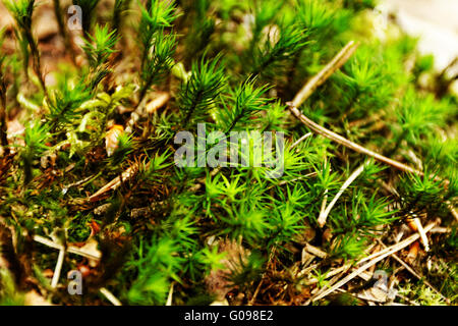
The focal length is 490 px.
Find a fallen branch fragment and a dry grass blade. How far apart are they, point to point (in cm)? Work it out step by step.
Fallen branch fragment: pixel (349, 143), depth ≈ 19.0 cm
Dry grass blade: pixel (373, 262), depth ≈ 17.6 cm
Difference in the image plane ≈ 4.4 cm
Depth difference = 19.0 − 17.6 = 1.4 cm
Total distance = √(difference in the image plane² + depth difference²) = √(4.4² + 1.4²) = 4.6 cm
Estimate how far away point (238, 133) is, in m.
0.17
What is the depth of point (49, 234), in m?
0.16
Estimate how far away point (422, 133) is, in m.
0.21
